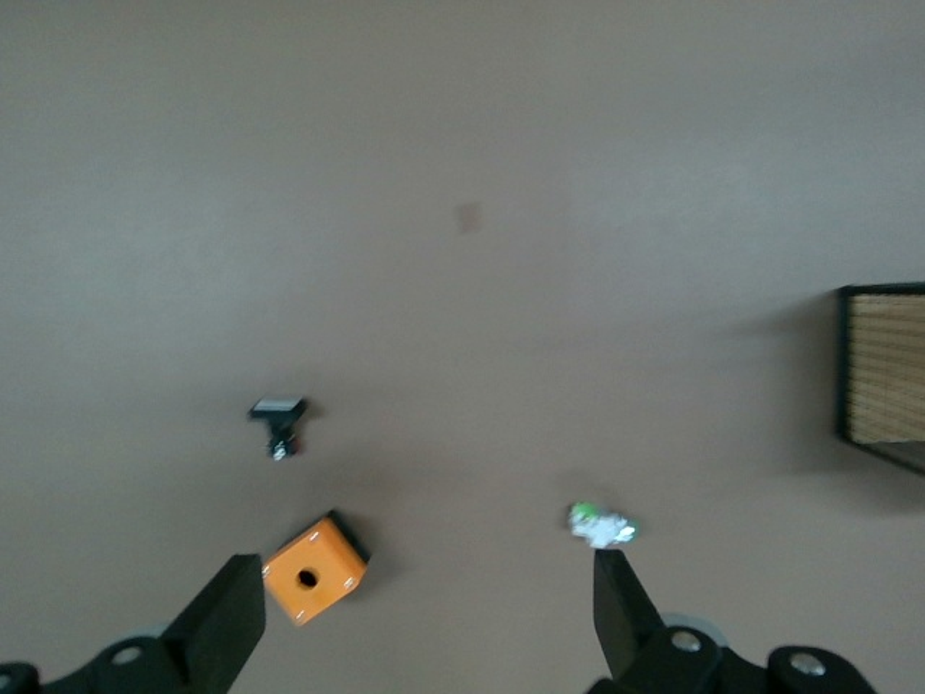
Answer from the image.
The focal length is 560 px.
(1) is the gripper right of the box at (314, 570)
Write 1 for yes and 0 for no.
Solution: 1
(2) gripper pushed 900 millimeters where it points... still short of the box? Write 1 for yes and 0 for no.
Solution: 0
